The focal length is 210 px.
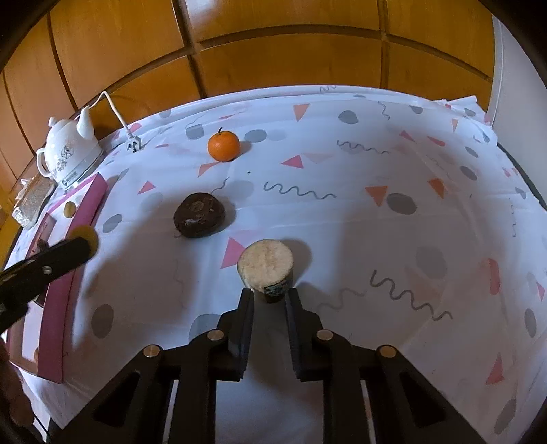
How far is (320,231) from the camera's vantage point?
158 millimetres

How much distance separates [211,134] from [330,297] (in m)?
0.28

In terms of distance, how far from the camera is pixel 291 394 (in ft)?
0.29

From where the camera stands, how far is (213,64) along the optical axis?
30.4 cm

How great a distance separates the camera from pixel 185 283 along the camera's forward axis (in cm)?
14.4

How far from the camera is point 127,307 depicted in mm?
133

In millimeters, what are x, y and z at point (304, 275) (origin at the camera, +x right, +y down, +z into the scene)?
(23, 25, 137)

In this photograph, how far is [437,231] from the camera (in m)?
0.14

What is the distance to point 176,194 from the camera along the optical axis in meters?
0.21

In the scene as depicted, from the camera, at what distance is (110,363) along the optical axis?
0.10 meters

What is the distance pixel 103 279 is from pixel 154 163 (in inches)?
7.28

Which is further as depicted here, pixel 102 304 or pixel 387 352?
pixel 102 304

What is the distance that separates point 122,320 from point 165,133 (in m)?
0.36

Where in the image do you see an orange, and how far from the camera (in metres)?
(223,146), 0.220 metres

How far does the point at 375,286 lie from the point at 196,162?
0.24 m

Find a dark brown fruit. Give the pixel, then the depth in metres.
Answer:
[199, 214], 0.156 metres

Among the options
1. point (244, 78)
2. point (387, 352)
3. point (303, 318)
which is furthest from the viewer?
point (244, 78)

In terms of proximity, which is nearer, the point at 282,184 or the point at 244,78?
the point at 282,184

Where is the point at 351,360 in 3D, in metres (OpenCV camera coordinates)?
(0.029, 0.043, 0.060)
